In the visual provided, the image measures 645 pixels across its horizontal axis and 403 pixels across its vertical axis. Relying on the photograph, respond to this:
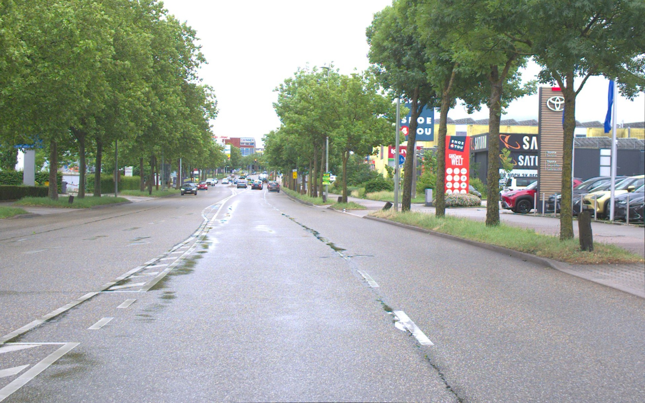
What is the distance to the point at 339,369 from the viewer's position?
9273 mm

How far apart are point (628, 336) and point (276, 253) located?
41.4ft

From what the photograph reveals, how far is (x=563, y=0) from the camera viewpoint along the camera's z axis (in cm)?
1938

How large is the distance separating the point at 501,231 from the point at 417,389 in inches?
739

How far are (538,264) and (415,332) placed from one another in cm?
914

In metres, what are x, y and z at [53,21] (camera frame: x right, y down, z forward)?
(-11.32, -7.43, 48.87)

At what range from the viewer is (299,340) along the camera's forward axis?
10.9m

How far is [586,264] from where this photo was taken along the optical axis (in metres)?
19.5

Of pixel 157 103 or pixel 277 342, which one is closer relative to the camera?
pixel 277 342

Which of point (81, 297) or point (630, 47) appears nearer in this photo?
point (81, 297)

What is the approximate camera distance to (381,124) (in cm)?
6718

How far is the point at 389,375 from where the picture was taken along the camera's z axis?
8934 millimetres

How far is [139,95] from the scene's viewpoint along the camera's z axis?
2528 inches

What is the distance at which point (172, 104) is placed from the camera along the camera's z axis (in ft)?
244

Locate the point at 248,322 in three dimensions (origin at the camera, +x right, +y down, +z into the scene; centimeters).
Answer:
(-75, 130, 1198)

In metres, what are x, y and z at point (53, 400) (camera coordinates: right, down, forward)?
(-1.81, 1.37, 7.81)

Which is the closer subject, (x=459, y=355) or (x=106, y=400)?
(x=106, y=400)

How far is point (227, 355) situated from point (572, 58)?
37.8 feet

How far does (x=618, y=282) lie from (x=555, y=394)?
8646 millimetres

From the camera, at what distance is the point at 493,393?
8.30 meters

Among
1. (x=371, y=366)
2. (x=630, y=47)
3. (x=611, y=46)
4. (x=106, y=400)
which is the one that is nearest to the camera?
(x=106, y=400)

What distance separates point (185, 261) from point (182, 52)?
57.0 metres

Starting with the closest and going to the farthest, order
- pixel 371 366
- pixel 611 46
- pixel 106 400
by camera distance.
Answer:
pixel 106 400 → pixel 371 366 → pixel 611 46
